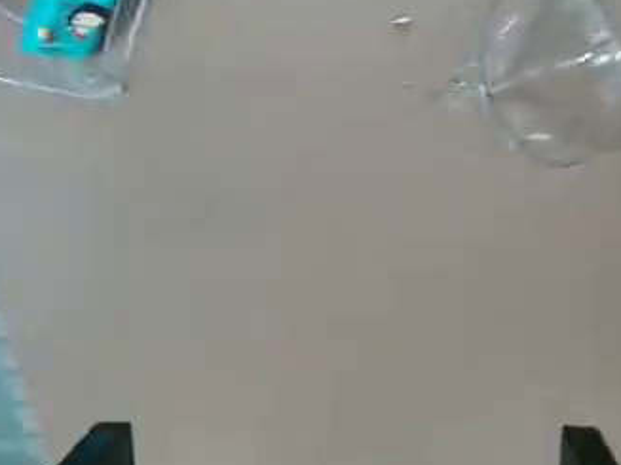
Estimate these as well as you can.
What distance separates point [407, 38] from the camera (inches)?
19.6 in
Of the two, the funnel located at [549, 73] and point [293, 278], which is closest to the camera?
The funnel located at [549, 73]
How far back from the lens is point [395, 73] (inches)?
20.1 in
Distance, point [395, 73] to the funnel located at [549, 73] (inches)?
4.2 in
